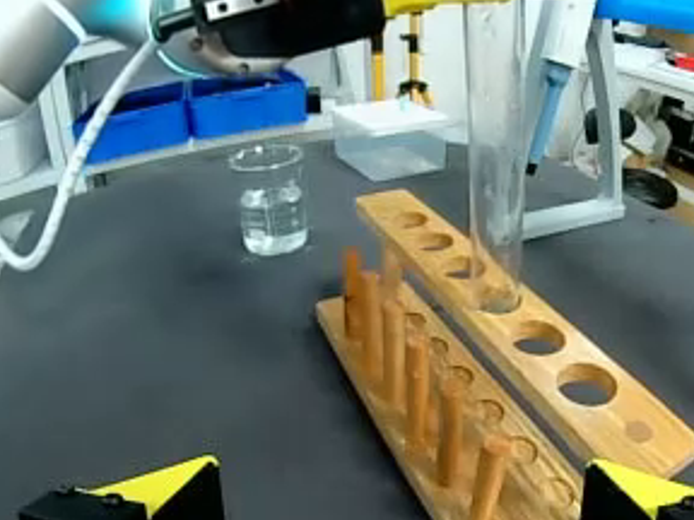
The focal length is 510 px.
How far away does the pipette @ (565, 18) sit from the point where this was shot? Around 309 millimetres
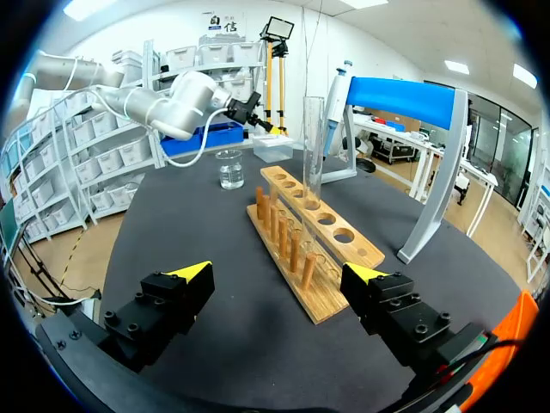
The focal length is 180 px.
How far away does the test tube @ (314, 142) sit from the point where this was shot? Around 166 millimetres
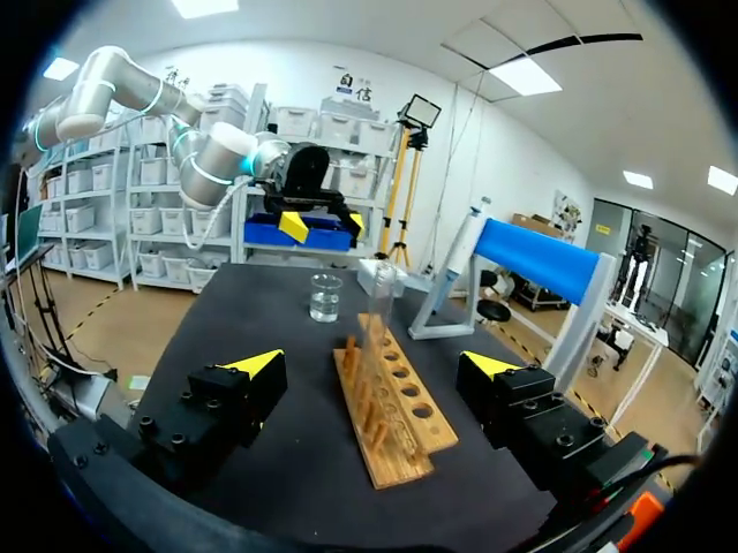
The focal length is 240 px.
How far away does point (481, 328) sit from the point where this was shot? Around 561 millimetres
